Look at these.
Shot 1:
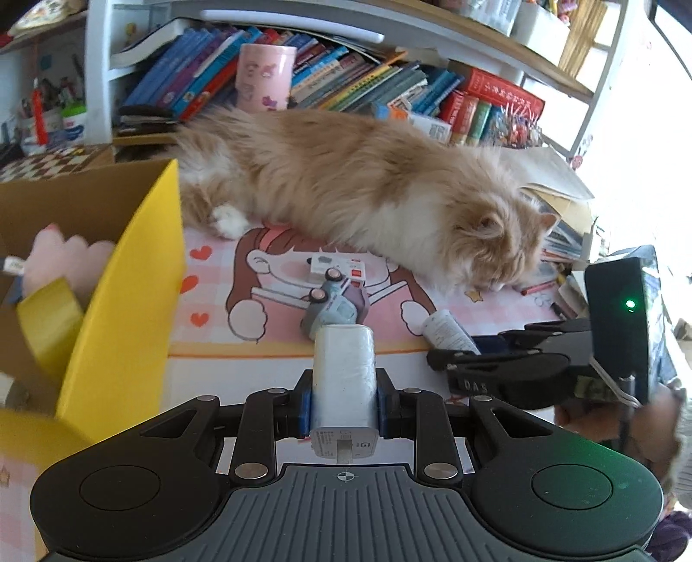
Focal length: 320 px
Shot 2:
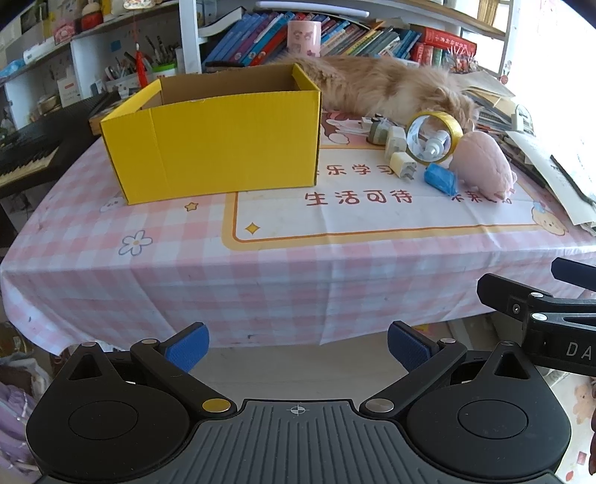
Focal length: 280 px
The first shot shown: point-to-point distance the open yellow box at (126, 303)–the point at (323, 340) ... 109 mm
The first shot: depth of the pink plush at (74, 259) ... 183 mm
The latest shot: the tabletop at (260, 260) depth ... 245 mm
